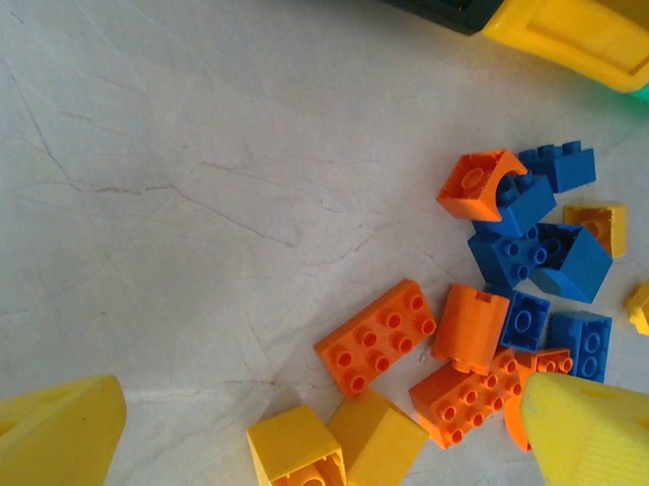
end effector to the orange brick seen at <359, 351> axial: 8.8 cm
lateral correction for the orange brick seen at <359, 351>: Right
